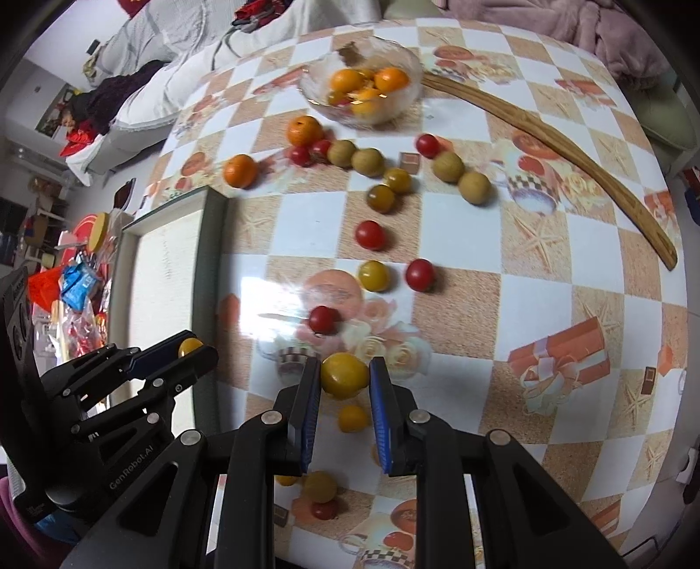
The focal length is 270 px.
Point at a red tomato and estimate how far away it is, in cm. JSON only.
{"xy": [370, 236], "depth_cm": 19.4}
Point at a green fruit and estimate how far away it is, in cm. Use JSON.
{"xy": [448, 166], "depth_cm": 18.0}
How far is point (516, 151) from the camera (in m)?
0.181
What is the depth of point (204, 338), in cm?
23.7
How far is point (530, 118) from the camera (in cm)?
17.0
